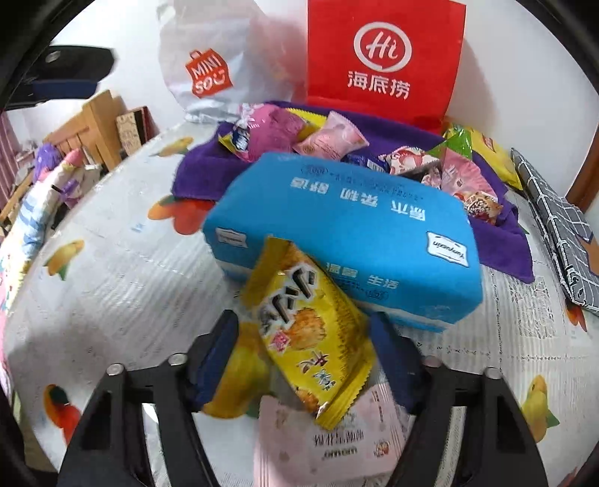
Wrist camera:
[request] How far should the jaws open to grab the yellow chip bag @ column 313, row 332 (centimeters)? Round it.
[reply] Around 5 cm across.
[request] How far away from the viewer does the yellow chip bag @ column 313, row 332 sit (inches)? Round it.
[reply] Close to 4 in.
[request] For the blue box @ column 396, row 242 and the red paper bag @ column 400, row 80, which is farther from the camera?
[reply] The red paper bag is further away.
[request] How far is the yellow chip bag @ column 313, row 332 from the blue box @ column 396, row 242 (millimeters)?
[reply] The distance is about 57 mm.
